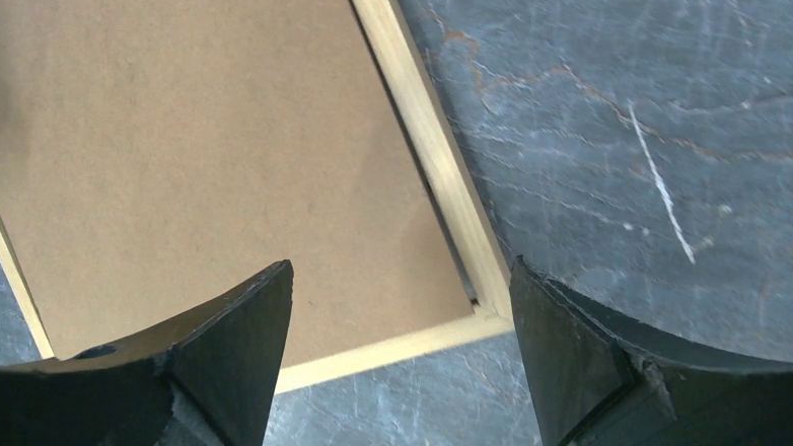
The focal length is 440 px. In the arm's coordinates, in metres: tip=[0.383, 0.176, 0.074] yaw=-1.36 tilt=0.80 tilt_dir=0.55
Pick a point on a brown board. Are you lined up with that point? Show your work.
Brown board: pixel (194, 153)
Where the gripper would land if it went straight down: (444, 238)
Error right in the image ≈ -0.148 m
Error up in the image ≈ 0.041 m
Image right, in the arm's axes = (cos(yaw), sin(yaw)) = (cos(-1.36), sin(-1.36)) = (0.209, -0.978)
Image up, in the arm's axes = (-sin(yaw), cos(yaw)) = (0.978, 0.209)
Move = error right × image right + error up × image up = -0.148 × (0.209, -0.978) + 0.041 × (0.978, 0.209) = (0.009, 0.153) m
Target = tip + move = (0.383, 0.176) + (0.009, 0.153) = (0.392, 0.329) m
Length of the move = √(0.009² + 0.153²) = 0.153 m
Lined up (within 0.02 m)? 0.153 ≥ 0.02, so no
